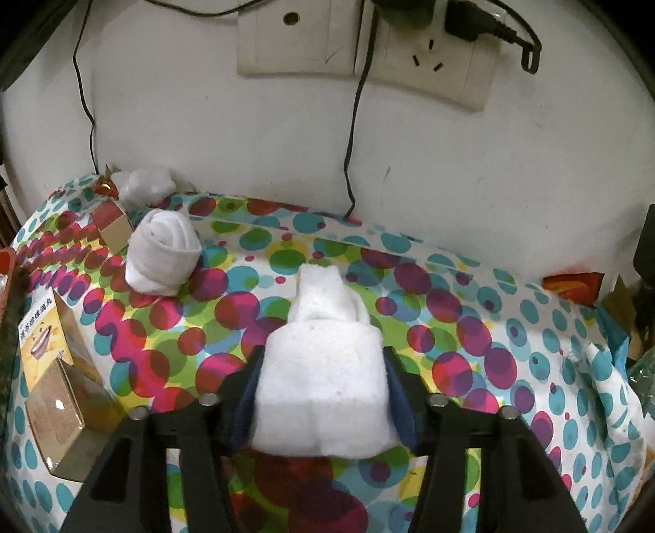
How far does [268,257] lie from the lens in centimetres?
17.3

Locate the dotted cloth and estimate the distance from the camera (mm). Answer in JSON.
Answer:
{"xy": [471, 328], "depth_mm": 145}

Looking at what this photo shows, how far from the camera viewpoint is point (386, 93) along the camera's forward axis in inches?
4.87

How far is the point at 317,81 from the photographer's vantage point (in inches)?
5.04

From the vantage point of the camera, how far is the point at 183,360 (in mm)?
120

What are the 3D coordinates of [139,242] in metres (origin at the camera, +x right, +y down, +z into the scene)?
(-0.110, -0.023, 0.119)

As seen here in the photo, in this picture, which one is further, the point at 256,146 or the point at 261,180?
the point at 261,180

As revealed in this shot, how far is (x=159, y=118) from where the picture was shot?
6.61 inches

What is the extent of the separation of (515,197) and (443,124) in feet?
0.26

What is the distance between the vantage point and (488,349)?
0.14 m

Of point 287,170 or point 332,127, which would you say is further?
point 287,170

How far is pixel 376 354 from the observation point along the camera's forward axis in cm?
9.4

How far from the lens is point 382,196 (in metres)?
0.18

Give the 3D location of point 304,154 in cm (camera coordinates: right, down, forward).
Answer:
(-1.4, -9.7, 17.4)

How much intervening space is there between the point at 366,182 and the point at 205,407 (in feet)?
0.58

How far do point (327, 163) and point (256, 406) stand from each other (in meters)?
0.17

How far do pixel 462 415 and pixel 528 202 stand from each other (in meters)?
0.17

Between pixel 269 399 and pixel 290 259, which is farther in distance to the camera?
pixel 290 259
